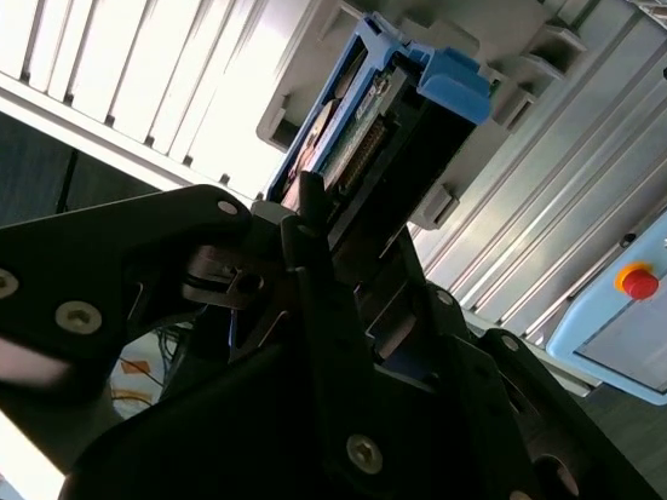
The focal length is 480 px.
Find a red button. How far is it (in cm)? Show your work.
Pixel: (642, 285)
Edges: (629, 273), (650, 295)
Span in the image = sqrt((650 - 629)**2 + (295 - 273)**2) = 30 px
True span ~ 2.9 cm
Depth = focal length * true span / span in the image = 480 * 2.9 / 30 = 46.4 cm
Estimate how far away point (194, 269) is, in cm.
10.7
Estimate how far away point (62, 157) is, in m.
1.318
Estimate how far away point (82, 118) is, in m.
0.446
